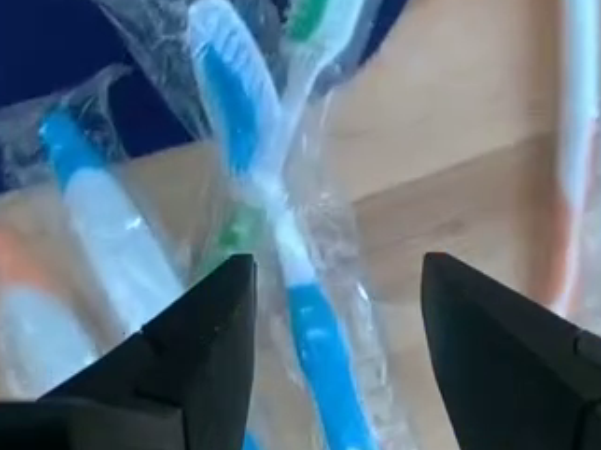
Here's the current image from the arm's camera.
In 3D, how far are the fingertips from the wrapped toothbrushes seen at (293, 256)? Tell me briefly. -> approx 20 millimeters
